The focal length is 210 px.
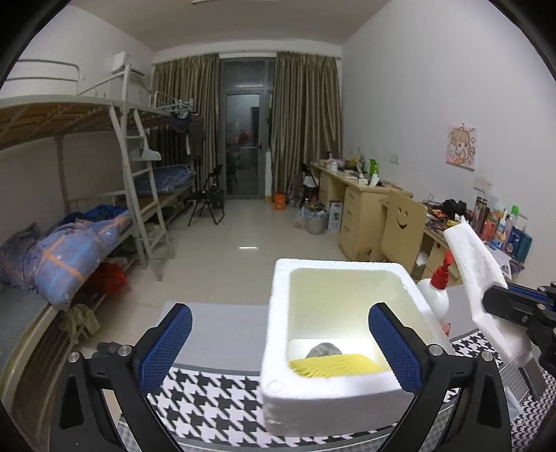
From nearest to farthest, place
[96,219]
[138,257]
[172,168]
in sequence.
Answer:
[96,219]
[138,257]
[172,168]

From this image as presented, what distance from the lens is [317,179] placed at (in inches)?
120.44

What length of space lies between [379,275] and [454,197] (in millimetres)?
1511

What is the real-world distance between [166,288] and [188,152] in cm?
215.6

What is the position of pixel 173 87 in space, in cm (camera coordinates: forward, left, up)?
(263.7, 183.3, 267.6)

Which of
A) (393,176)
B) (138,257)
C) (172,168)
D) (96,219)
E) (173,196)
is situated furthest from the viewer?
(172,168)

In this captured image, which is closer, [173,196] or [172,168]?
[173,196]

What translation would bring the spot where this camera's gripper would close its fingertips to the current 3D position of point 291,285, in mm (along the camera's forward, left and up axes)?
(112, -14, -15)

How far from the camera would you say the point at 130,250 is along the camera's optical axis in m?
1.817

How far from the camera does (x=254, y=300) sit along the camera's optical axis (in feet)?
4.953

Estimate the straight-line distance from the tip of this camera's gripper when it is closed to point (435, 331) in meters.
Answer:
0.163

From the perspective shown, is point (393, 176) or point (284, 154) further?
point (284, 154)

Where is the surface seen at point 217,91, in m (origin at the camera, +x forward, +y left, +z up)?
(2.788, 1.034, 2.474)

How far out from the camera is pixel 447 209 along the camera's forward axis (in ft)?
3.382

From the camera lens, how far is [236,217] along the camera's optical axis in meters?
2.996

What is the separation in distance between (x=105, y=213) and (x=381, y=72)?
3.190 meters

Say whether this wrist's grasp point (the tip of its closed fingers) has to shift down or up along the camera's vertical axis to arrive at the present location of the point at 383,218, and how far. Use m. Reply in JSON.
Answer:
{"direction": "up", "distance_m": 0.193}

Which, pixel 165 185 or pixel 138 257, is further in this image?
pixel 165 185

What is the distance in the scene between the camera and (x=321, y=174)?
282.2 cm

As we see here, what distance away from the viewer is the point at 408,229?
1.005 meters

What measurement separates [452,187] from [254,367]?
1.686m

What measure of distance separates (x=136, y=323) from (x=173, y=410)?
1308mm

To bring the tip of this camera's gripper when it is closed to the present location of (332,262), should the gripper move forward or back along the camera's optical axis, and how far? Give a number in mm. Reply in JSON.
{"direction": "forward", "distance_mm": 135}

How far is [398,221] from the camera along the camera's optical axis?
109.6cm

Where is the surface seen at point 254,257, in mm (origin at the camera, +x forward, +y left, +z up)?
(2050, 238, -148)

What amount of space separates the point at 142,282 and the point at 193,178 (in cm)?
213.3

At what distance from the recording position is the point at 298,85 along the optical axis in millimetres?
2845
